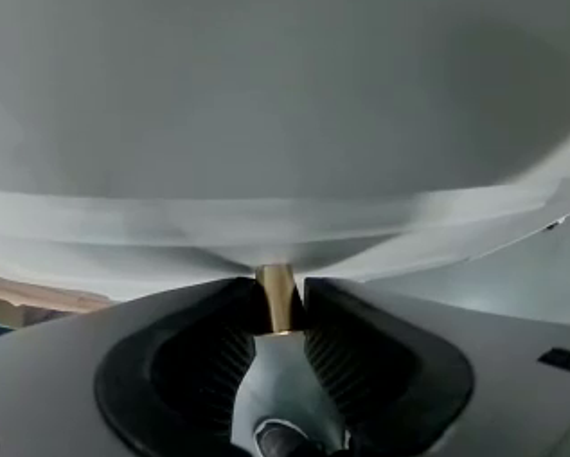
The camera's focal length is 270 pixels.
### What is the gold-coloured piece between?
The tips of the two black gripper fingers

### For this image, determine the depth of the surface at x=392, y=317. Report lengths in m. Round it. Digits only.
0.08

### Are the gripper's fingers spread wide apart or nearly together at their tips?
Nearly together at the tips

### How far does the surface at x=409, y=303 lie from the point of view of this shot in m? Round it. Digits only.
0.09

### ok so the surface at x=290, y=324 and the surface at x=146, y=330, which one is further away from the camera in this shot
surface at x=290, y=324

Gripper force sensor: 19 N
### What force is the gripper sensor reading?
19 N

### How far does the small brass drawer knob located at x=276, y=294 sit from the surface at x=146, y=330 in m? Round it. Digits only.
0.05

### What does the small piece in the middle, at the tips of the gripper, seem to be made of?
It seems to be made of a shiny, gold-coloured metal such as brass.

